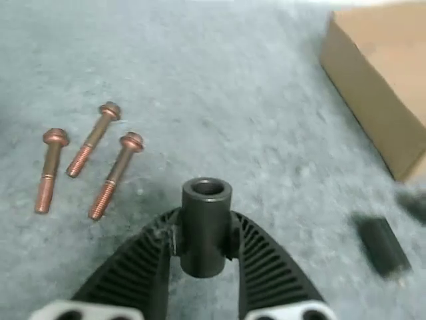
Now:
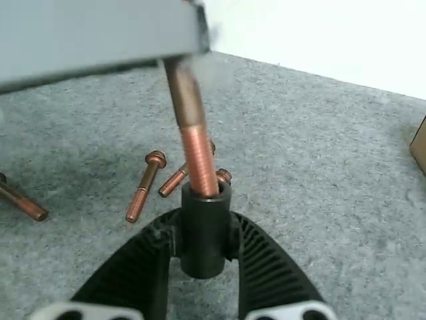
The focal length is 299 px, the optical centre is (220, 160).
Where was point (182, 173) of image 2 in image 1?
[88, 146]
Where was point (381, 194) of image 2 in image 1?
[295, 115]
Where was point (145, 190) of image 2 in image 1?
[50, 176]
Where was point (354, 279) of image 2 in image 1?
[275, 213]
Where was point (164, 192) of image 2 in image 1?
[72, 172]
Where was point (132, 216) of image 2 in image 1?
[41, 208]
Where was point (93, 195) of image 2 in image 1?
out of view
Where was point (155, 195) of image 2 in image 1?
[64, 178]
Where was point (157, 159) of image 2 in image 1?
[56, 137]
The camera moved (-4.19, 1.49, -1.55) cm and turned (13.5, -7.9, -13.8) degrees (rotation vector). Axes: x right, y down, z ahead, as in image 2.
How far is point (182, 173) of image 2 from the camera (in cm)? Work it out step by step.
Match in image 1: (88, 146)
Lens distortion: small
With the camera's turn undone = (88, 146) rotated by (-13.5, 7.9, 13.8) degrees = (132, 190)
Parallax in x = 132 - 182 = -50 px
Pixels from centre = 132 - 220 = -88 px
Depth = (focal length · move right - pixels from centre · move ahead) / parallax = (299 · (-4.19) - (-88) · (-1.55)) / (-50) = (-1252.81 - 136.4) / (-50) = -1389.21 / (-50) = 27.8 cm
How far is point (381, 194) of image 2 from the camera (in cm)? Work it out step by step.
Match in image 1: (295, 115)
Lens distortion: small
With the camera's turn undone = (295, 115) rotated by (-13.5, 7.9, 13.8) degrees = (341, 210)
Parallax in x = 341 - 381 = -40 px
Pixels from centre = 341 - 220 = 121 px
Depth = (focal length · move right - pixels from centre · move ahead) / parallax = (299 · (-4.19) - 121 · (-1.55)) / (-40) = (-1252.81 - (-187.55)) / (-40) = -1065.26 / (-40) = 26.6 cm
